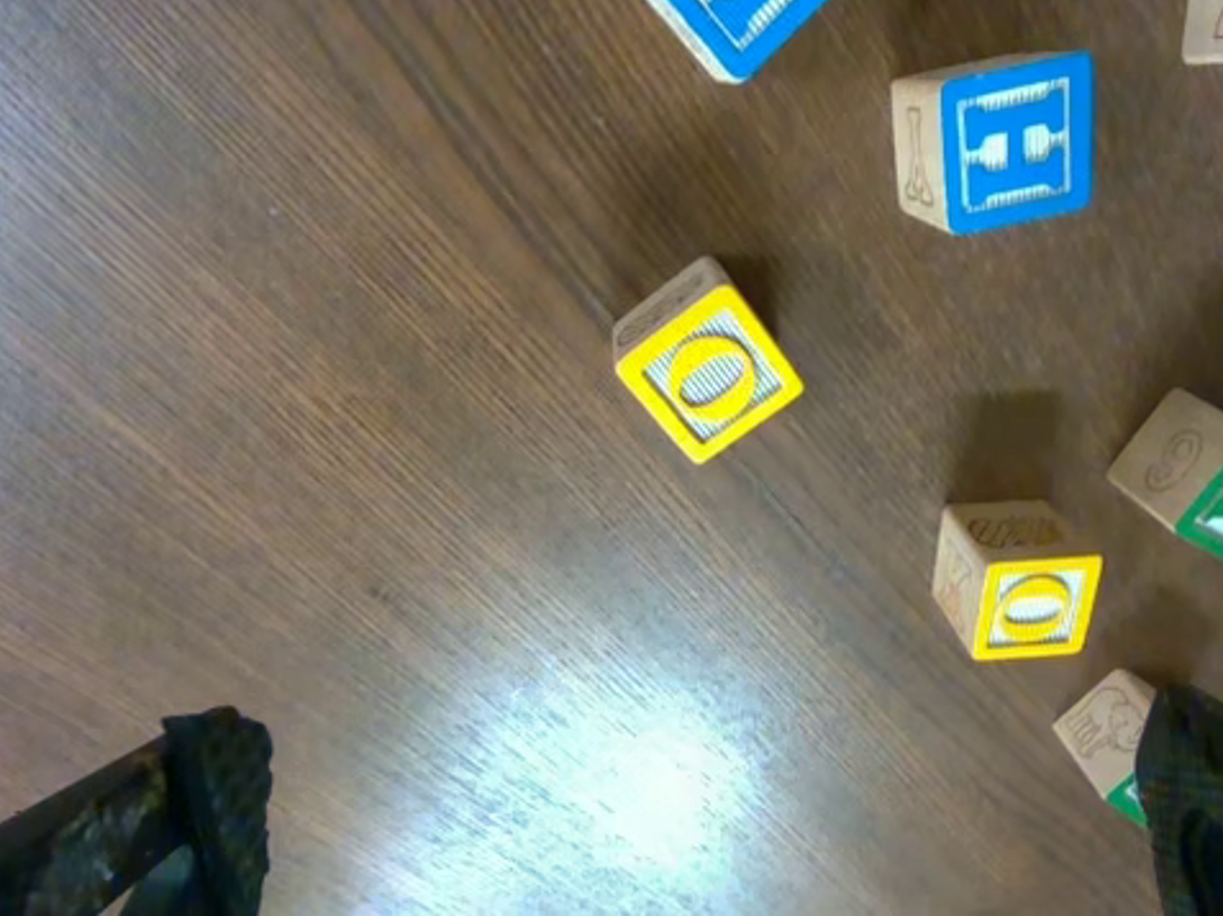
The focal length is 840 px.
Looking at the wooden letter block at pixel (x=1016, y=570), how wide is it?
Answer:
4.2 centimeters
